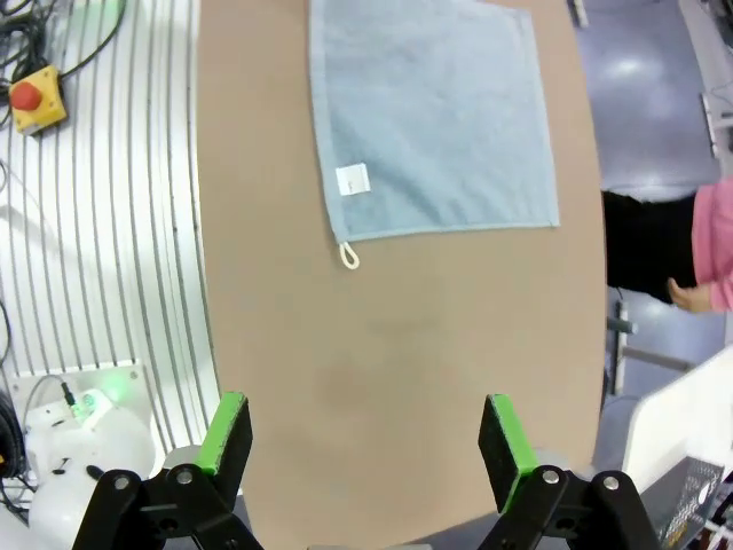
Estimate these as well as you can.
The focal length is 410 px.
Tell me the distance from the viewpoint to the towel at x=430, y=115. (in inches) Return JSON. Answer: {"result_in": 19.1}
Tell me the distance from the viewpoint to pixel x=251, y=236. (in inches) Return JSON. Answer: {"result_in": 16.9}
Tell me the distance from the viewpoint to pixel x=94, y=359. (in inches) Return JSON. Answer: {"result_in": 19.5}
Tell me the distance from the viewpoint to pixel x=189, y=30. (in inches) Return JSON. Answer: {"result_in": 19.6}
Tell me the distance from the viewpoint to pixel x=512, y=144. (in inches) Return JSON. Answer: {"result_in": 20.9}
Tell me the distance from the viewpoint to pixel x=353, y=140. (in inches) Return JSON. Answer: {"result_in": 18.0}
Pick the farther one: pixel x=659, y=41 or pixel x=26, y=265. Return JSON. Answer: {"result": "pixel x=659, y=41"}
Let me check the distance from the towel at x=430, y=115 to pixel x=251, y=236. (in inches) Return JSON. Answer: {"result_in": 10.4}
